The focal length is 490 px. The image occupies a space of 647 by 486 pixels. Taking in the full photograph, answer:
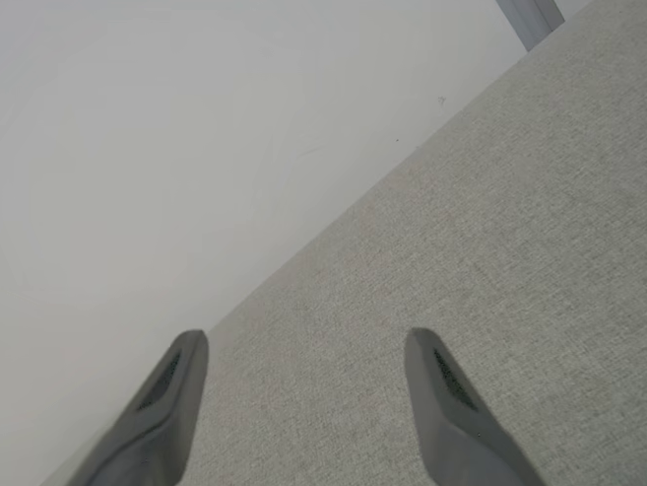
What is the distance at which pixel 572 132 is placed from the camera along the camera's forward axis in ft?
0.93

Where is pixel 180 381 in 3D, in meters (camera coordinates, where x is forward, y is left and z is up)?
(0.091, 0.027, -0.027)

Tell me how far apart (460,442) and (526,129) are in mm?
286

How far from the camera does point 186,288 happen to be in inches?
25.61

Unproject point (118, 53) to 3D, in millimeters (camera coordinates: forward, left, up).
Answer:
(510, 218, 201)

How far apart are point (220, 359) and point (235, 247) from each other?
252 mm

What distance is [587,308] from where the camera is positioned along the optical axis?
0.20m

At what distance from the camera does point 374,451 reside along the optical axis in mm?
228

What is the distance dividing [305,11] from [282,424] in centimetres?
42.3

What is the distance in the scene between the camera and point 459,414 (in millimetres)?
82

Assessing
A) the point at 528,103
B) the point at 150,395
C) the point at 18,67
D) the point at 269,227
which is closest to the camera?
the point at 150,395

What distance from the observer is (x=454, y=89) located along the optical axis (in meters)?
0.58

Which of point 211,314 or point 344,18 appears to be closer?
point 344,18

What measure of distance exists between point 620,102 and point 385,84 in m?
0.32

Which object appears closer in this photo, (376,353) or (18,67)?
(376,353)

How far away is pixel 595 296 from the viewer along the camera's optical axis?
0.665 feet

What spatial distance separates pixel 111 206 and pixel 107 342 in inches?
8.28

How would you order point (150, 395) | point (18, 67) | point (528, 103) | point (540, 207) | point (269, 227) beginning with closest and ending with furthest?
point (150, 395) < point (540, 207) < point (528, 103) < point (18, 67) < point (269, 227)

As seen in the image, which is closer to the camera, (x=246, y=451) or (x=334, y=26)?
(x=246, y=451)

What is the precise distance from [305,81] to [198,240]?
9.33 inches

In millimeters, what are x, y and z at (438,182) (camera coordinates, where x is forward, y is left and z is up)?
(346, -80, 41)

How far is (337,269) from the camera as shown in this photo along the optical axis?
36.4cm

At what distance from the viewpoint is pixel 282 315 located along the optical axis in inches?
14.76
